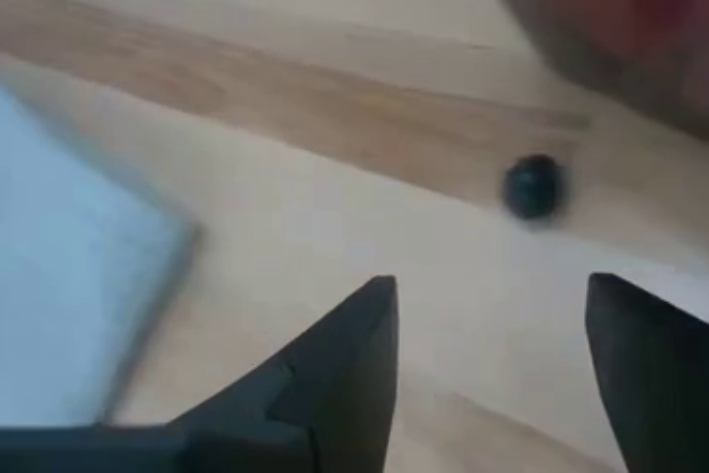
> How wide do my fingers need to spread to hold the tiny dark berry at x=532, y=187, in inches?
The tiny dark berry at x=532, y=187: about 0.6 inches.
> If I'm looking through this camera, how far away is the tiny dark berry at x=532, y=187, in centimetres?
It's roughly 15.1 centimetres from the lens.
